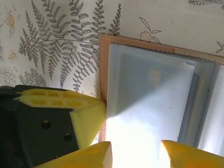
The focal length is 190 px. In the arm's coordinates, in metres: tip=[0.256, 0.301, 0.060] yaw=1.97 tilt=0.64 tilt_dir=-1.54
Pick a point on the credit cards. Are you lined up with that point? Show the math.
Credit cards: pixel (153, 83)
Where the gripper would land if lowered straight down: (169, 120)
Gap right in the image ≈ -0.012 m
Gap up in the image ≈ 0.023 m
Image right, in the arm's axes = (cos(yaw), sin(yaw)) = (cos(1.97), sin(1.97)) = (-0.389, 0.921)
Image up, in the arm's axes = (-sin(yaw), cos(yaw)) = (-0.921, -0.389)
Move = gap right × image right + gap up × image up = -0.012 × (-0.389, 0.921) + 0.023 × (-0.921, -0.389) = (-0.017, -0.020) m
Target = tip + move = (0.256, 0.301) + (-0.017, -0.020) = (0.239, 0.281) m
Length of the move = √((-0.017)² + (-0.020)²) = 0.026 m
Lined up (within 0.02 m)? 0.026 ≥ 0.02, so no
